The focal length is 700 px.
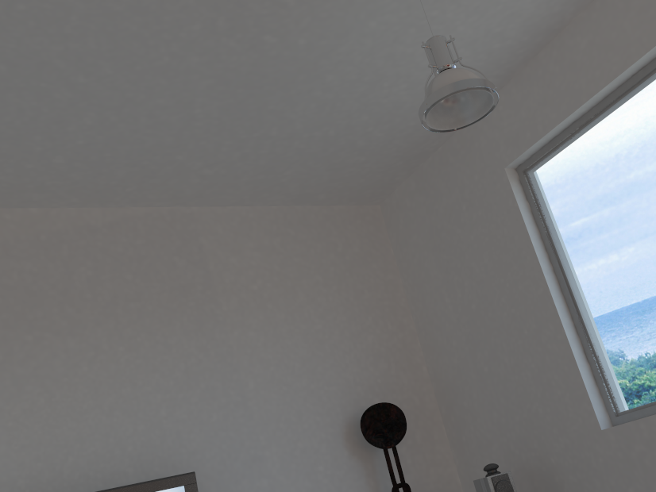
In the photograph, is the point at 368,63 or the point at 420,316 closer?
the point at 368,63

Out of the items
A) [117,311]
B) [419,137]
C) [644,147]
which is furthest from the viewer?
[419,137]

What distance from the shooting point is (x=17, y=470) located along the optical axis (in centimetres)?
412

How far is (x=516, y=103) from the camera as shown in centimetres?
468

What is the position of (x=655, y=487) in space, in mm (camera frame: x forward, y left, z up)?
(3872, -1813, -1338)

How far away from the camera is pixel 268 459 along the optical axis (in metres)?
4.79

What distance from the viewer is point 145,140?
14.3ft

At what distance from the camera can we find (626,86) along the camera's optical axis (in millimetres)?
4051

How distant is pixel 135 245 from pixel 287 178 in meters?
1.20

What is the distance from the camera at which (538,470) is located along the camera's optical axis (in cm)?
463

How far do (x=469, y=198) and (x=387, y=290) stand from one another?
3.72 ft

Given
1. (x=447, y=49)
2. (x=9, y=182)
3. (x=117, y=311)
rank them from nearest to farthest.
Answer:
(x=447, y=49), (x=9, y=182), (x=117, y=311)

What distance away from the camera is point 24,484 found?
410 centimetres

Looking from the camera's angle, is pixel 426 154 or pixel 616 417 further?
pixel 426 154

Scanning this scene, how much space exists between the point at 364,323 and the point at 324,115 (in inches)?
70.9

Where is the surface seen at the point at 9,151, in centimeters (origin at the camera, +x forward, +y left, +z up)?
(415, 186, 55)

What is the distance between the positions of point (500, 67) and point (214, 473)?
10.6 feet

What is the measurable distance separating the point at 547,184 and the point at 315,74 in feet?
5.63

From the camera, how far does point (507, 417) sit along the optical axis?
4.88m

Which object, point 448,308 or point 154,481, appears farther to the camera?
point 448,308

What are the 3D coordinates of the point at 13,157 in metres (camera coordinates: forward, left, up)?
(4.21, 1.86, 0.53)

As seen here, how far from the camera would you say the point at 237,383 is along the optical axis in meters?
4.92

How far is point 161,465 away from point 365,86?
270 centimetres
